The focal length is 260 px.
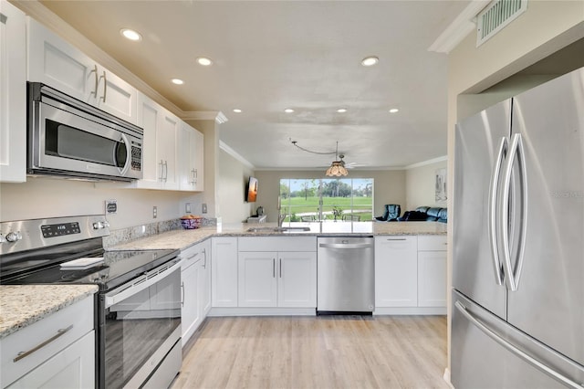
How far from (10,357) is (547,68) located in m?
2.93

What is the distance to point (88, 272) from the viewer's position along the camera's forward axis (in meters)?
1.41

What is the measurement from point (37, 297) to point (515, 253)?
1.95m

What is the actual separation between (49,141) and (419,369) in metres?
2.77

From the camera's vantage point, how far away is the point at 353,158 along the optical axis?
7406 millimetres

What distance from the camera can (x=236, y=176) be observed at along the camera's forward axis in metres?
7.08

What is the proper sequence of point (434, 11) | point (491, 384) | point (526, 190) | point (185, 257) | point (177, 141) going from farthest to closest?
point (177, 141) → point (185, 257) → point (434, 11) → point (491, 384) → point (526, 190)

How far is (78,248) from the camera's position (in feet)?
5.75

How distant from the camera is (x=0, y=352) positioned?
2.57ft

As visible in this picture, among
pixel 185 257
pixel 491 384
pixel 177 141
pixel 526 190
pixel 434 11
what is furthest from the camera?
pixel 177 141

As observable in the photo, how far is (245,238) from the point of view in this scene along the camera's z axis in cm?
287

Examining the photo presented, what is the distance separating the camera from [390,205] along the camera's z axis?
32.3ft

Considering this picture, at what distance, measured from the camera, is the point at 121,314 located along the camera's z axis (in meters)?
1.32

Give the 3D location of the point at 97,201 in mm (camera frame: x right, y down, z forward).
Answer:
(-1499, 53, 2031)

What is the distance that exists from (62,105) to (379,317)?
3.18 meters

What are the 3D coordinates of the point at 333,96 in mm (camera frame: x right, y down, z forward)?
(451, -1066, 2869)

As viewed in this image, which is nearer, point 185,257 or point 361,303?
point 185,257

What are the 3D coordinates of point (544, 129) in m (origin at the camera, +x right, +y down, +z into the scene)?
(0.97, -0.25, 1.02)

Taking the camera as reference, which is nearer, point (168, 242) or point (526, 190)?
point (526, 190)

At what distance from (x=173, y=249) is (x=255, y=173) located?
8.09 m

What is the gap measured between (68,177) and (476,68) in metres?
2.45

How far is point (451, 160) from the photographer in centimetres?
184

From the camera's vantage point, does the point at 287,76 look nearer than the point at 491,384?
No
